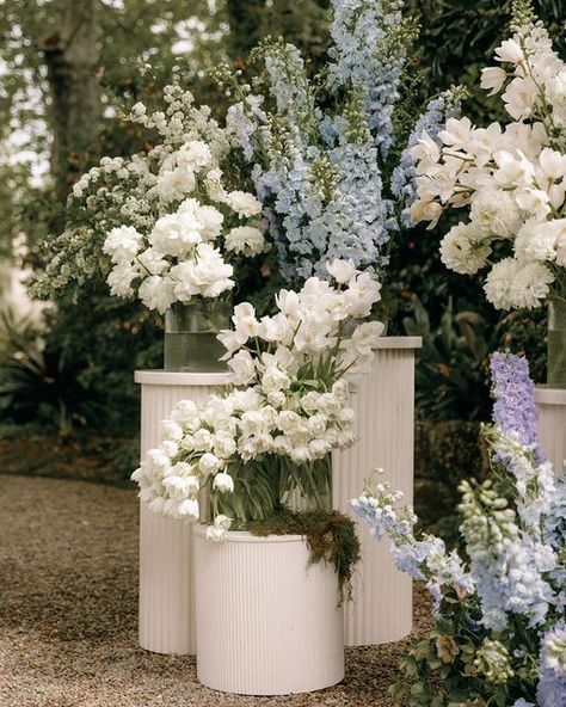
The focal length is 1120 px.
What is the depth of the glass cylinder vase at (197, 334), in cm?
372.1
